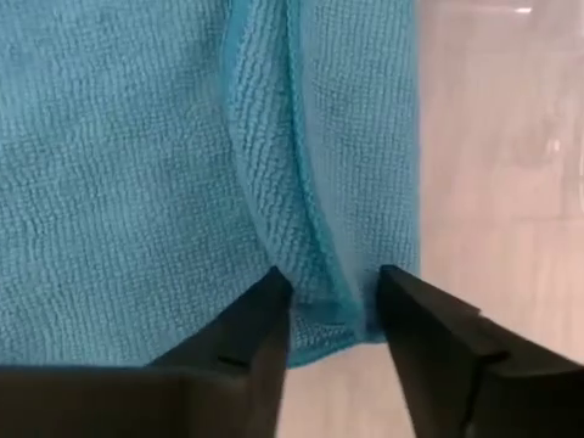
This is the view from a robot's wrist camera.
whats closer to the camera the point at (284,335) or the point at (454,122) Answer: The point at (284,335).
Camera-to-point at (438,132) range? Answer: Around 14.1 centimetres.
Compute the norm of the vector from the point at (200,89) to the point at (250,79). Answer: Around 1.9 centimetres.
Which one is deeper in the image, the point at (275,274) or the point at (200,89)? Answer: The point at (200,89).
